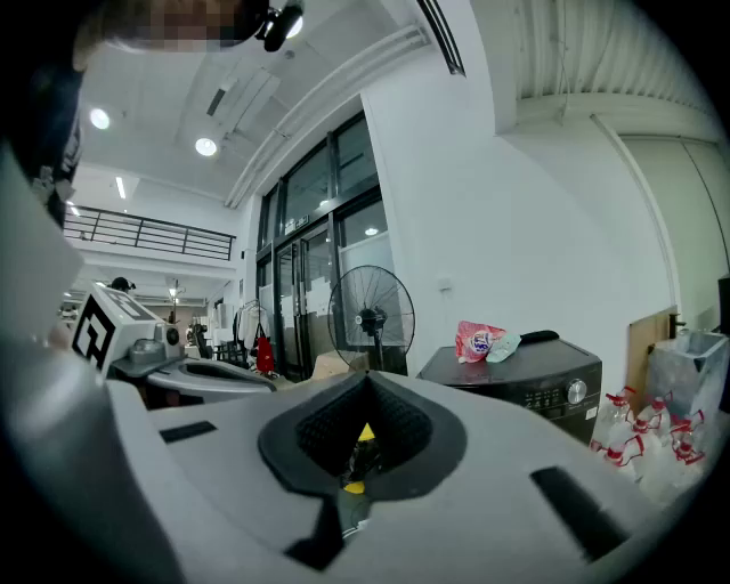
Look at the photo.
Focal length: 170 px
Operator: Could you estimate how far the spot at 449,183 is from the camera in m?
Robot: 1.21 meters
Operator: Give me the depth of the spot at 222,209. In m, please.
Robot: 3.93 meters
Operator: How far into the scene is the spot at 253,331, counting from the camera in m?
Robot: 2.71 meters
Operator: What's the z-distance of the spot at 210,275 from the camera in m?
Robot: 3.55 meters
Operator: Now find how far the spot at 368,229 is from the spot at 234,347. In m, please.
Robot: 3.30 meters
Operator: What's the depth of the spot at 234,347 in this frame in m?
Robot: 2.78 meters
